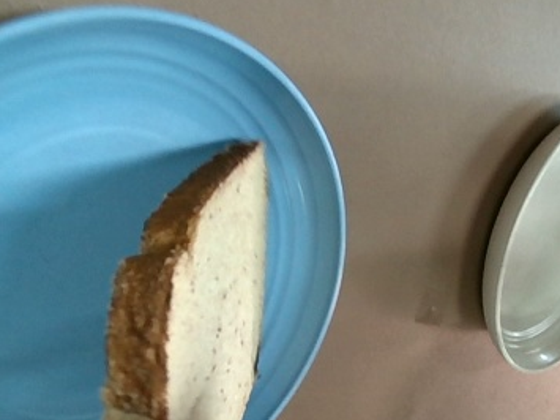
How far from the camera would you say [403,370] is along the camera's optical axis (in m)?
0.38

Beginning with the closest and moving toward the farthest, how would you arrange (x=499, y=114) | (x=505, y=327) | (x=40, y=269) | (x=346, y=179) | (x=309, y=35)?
1. (x=40, y=269)
2. (x=309, y=35)
3. (x=346, y=179)
4. (x=499, y=114)
5. (x=505, y=327)

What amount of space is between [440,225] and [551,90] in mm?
119

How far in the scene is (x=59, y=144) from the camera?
203 mm

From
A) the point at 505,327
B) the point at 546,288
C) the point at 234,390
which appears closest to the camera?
the point at 234,390

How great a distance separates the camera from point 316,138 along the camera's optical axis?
25.0 cm

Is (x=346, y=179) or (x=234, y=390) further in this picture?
(x=346, y=179)

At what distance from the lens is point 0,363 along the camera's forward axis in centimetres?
20.8

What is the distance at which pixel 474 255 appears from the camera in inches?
15.44

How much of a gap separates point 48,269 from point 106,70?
7.0 cm

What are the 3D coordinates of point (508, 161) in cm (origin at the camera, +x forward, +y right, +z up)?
(38.6, 14.4, 3.0)

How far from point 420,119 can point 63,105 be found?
18.9cm

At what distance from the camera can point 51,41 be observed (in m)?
0.18

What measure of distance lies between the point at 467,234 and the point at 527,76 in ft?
0.33

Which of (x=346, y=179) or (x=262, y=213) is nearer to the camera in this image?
(x=262, y=213)

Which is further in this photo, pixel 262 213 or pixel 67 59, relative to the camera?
pixel 262 213

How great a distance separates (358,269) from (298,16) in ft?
0.45

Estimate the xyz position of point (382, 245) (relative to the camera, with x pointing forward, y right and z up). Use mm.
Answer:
(333, 56, -20)

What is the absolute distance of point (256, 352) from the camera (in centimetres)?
22.4

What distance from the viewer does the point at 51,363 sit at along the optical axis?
22.0cm

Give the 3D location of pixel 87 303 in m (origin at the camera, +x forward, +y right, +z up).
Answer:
(0.223, -0.071, -0.035)

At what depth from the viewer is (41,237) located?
20.7 cm

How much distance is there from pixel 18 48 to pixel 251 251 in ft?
0.30
